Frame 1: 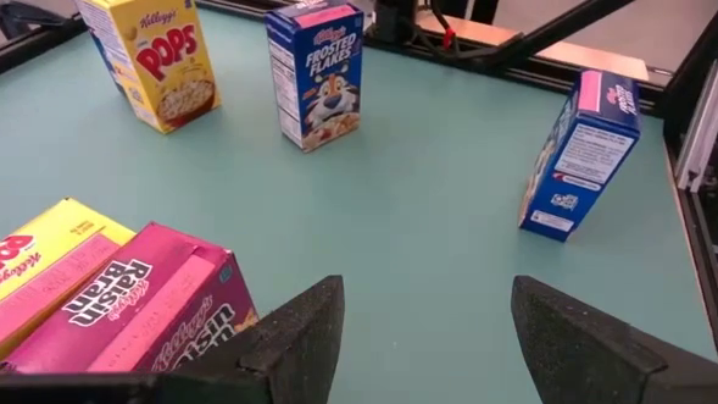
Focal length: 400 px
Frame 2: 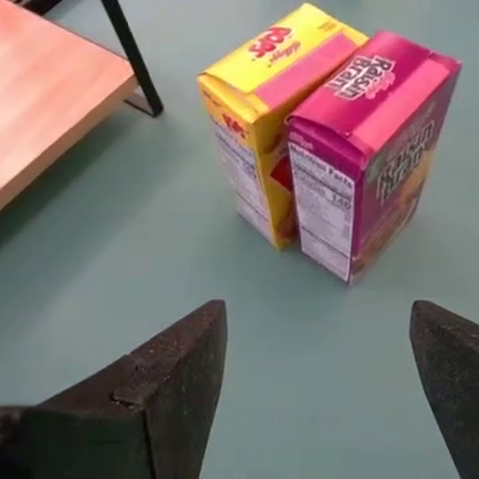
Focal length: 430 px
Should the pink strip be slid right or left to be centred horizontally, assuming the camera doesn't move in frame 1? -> right
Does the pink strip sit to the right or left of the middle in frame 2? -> right
